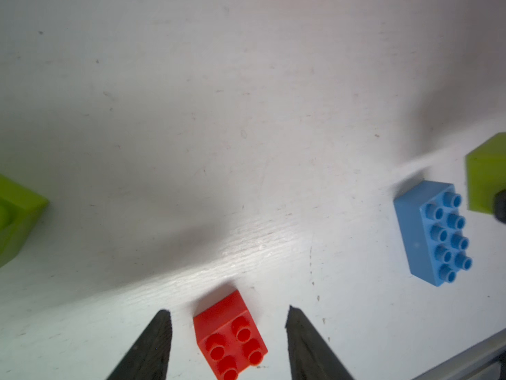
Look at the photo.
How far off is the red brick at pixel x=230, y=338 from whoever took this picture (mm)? 127
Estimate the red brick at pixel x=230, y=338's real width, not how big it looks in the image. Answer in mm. 31
